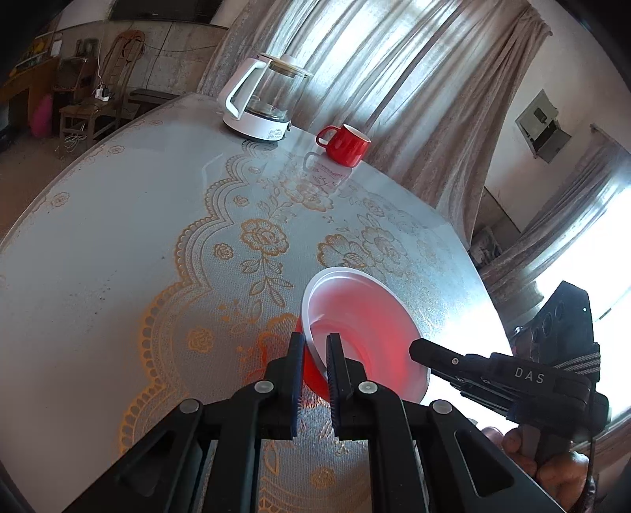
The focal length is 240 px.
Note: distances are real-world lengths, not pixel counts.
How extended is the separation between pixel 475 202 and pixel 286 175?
193.0cm

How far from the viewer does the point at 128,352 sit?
128 millimetres

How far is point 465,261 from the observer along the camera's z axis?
64.3 cm

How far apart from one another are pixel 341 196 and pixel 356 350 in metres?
0.309

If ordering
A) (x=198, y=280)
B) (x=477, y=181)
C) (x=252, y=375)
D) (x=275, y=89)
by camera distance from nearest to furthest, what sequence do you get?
(x=252, y=375), (x=198, y=280), (x=275, y=89), (x=477, y=181)

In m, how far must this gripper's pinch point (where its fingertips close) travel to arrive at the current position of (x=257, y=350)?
0.076

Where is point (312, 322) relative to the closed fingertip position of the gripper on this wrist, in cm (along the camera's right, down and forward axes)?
(0.0, 0.3, 6.5)

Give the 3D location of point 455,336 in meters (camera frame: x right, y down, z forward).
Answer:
(0.247, 0.107, 0.360)

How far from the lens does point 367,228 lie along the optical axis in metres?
0.407

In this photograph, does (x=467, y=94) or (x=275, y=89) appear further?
(x=467, y=94)

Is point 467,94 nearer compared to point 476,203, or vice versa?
point 467,94

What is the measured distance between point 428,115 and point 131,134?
5.720ft

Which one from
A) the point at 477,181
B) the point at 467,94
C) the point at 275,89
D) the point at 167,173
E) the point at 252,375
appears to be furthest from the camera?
the point at 477,181

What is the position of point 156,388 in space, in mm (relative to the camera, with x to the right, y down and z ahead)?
(-107, 77, 126)

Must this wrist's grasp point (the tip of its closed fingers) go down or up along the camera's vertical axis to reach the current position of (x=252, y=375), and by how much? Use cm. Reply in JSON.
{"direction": "down", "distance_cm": 4.2}

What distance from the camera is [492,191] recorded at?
6.360 ft

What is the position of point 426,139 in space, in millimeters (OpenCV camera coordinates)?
(810, -976, 1401)

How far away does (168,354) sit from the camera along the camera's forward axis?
0.146 metres

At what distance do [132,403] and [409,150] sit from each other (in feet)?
6.130

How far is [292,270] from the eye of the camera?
258 millimetres

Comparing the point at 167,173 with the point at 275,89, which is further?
the point at 275,89

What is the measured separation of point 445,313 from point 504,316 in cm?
224.9

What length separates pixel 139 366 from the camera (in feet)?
0.419

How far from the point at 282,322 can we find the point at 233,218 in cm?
13.2

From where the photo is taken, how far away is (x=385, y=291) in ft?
0.667

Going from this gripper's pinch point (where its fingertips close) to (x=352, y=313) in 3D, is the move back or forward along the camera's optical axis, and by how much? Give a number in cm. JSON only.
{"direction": "forward", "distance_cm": 7.9}

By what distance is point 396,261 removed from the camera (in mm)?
393
